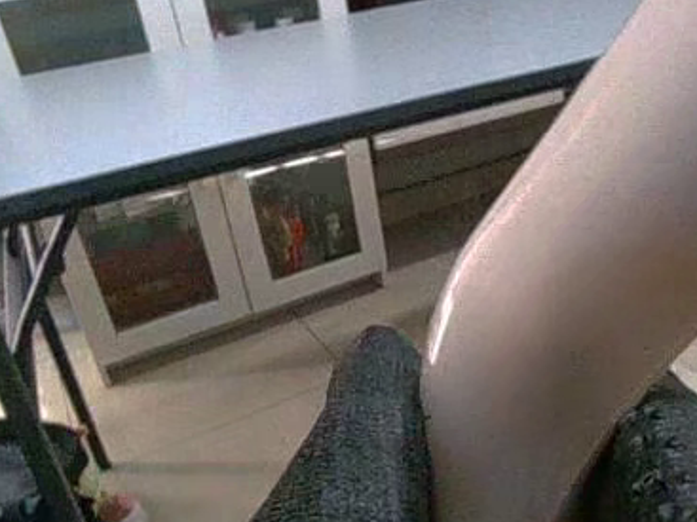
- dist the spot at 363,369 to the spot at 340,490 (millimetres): 20
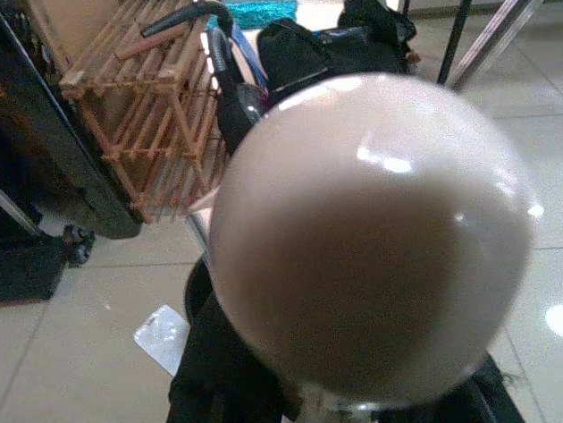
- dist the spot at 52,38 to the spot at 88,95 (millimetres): 124
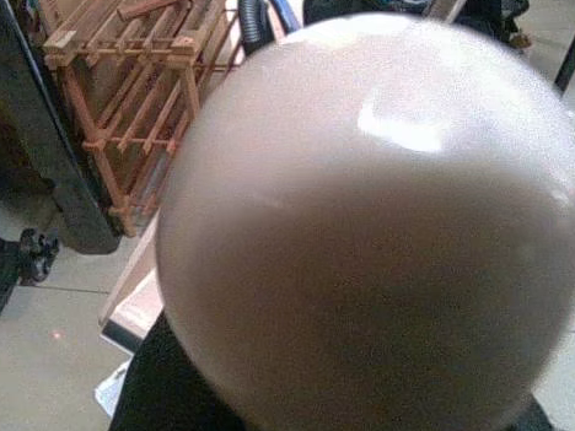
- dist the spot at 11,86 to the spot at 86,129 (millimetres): 136
